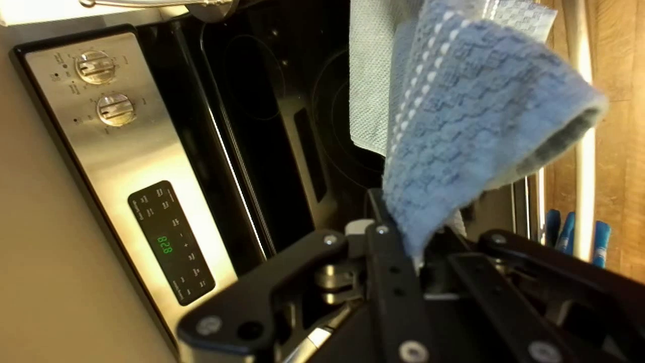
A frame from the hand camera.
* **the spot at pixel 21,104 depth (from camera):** 568 millimeters.
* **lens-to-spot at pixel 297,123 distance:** 645 millimeters.
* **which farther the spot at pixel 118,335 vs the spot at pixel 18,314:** The spot at pixel 118,335.
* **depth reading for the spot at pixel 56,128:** 546 millimeters.
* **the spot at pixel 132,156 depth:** 606 millimeters.
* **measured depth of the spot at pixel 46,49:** 529 millimeters.
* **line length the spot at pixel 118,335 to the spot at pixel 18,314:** 167 millimeters.
